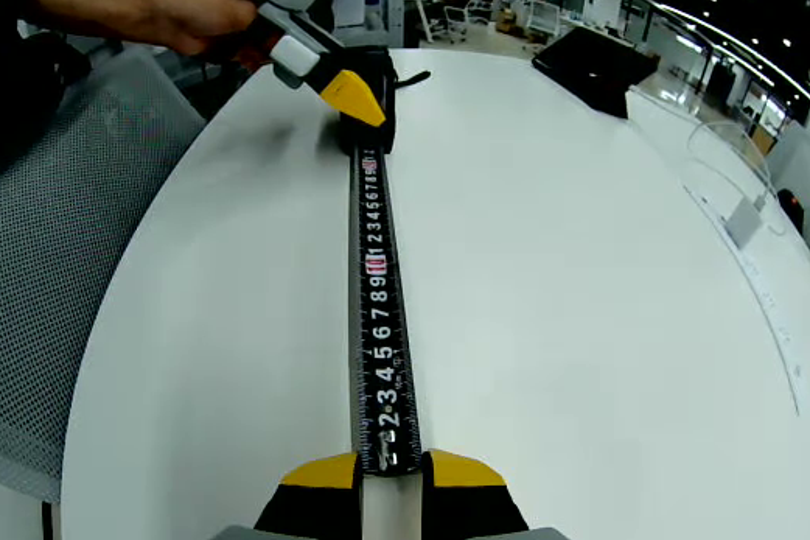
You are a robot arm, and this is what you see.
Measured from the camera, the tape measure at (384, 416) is 120 millimetres away.
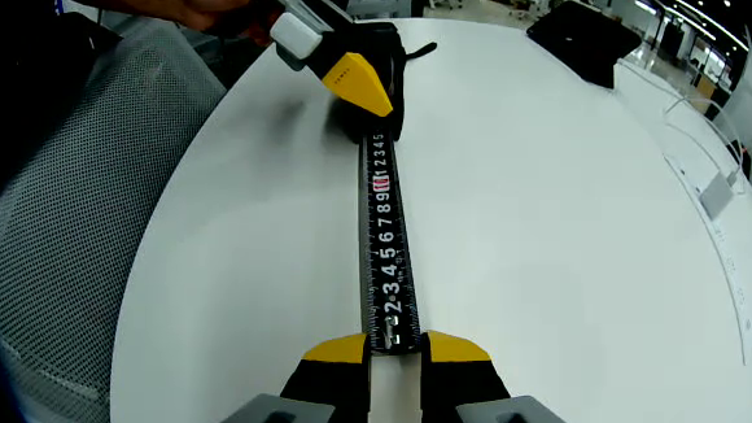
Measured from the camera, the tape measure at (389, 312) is 117 millimetres away.
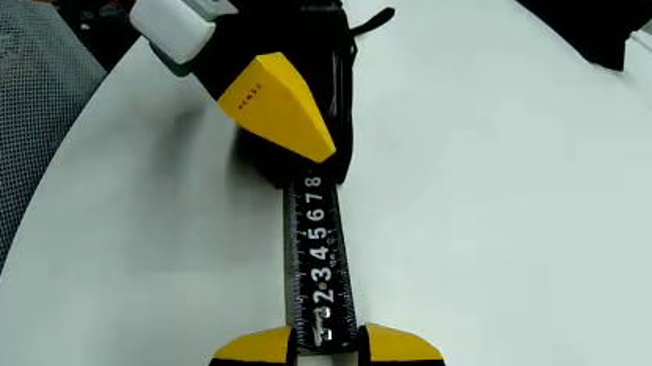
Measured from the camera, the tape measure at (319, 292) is 118 millimetres away.
